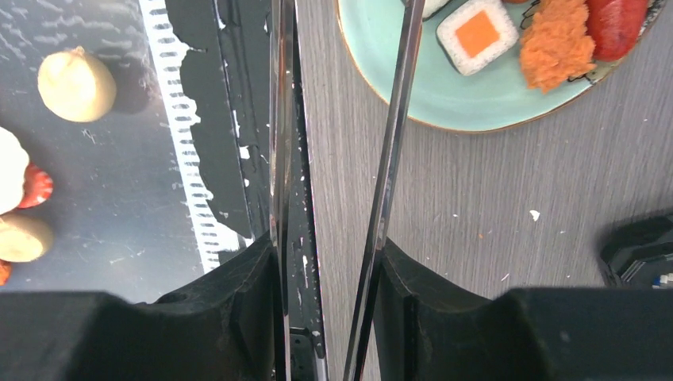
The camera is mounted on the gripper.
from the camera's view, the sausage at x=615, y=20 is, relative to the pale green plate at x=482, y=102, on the right.
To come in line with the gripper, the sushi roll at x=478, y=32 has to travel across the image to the left.
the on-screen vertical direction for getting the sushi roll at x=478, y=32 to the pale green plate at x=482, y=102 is down
